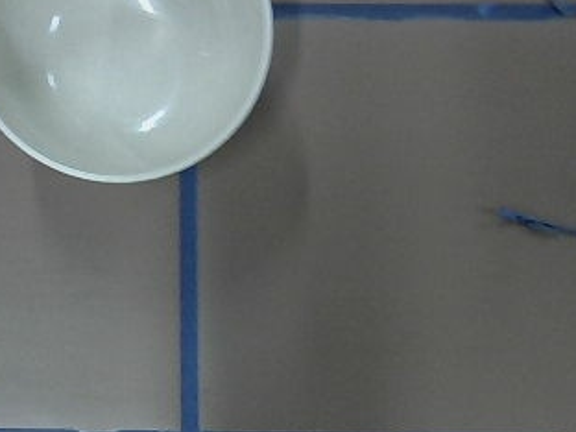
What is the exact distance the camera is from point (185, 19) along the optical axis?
0.474 m

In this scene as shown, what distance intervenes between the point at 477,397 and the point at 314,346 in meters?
0.093

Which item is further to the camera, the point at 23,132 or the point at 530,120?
the point at 530,120

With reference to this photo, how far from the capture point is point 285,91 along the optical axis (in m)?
0.483

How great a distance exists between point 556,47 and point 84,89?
25.9 centimetres

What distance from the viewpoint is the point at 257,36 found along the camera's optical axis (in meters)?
0.433

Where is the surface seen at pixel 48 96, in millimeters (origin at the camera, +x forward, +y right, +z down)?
(457, -127, -64)

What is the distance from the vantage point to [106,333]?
0.464m

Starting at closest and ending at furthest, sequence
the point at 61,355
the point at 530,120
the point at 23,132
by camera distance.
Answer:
the point at 23,132 < the point at 61,355 < the point at 530,120

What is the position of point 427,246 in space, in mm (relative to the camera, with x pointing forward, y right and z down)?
(484, 76, 17)

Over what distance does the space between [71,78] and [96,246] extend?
0.301ft

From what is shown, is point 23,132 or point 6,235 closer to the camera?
point 23,132

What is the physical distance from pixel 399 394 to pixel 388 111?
0.155m

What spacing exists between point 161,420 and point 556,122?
27.1 centimetres

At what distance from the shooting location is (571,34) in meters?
0.500

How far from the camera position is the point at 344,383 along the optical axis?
47.4 cm

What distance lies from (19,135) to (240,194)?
12.6 cm

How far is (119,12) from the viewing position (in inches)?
18.60

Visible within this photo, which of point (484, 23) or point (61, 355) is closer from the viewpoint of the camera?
point (61, 355)

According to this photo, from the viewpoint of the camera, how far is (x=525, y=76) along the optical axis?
1.628 ft

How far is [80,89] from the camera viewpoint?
1.530 ft

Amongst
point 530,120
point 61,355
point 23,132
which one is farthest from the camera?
point 530,120

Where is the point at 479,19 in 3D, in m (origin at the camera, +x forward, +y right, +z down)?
(0.497, 0.103, -0.107)
